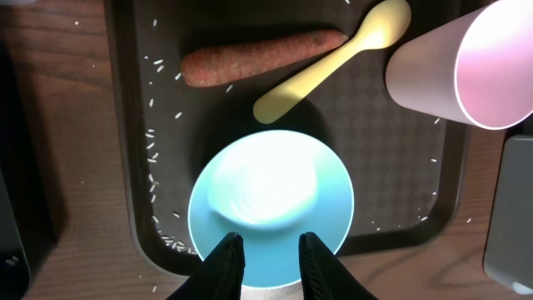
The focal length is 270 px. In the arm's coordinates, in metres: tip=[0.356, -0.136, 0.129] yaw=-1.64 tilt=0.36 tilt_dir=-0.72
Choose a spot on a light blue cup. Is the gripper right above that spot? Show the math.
Light blue cup: at (272, 192)
Spot straight below the gripper: (232, 166)
Gap right in the picture ≈ 0.034 m
Gap up in the picture ≈ -0.024 m
Picture right, in the arm's axes = (cos(yaw), sin(yaw)) = (cos(-1.64), sin(-1.64)) = (-0.069, -0.998)
Picture up, in the arm's axes = (-sin(yaw), cos(yaw)) = (0.998, -0.069)
Move = gap right * picture right + gap up * picture up = 0.034 * (-0.069, -0.998) + (-0.024) * (0.998, -0.069) = (-0.026, -0.032) m
Target = tip + move = (0.356, -0.136) + (-0.026, -0.032) = (0.330, -0.168) m
Length of the move = sqrt((-0.026)^2 + (-0.032)^2) = 0.041 m
Lined up (within 0.02 m)? 0.041 >= 0.02, so no
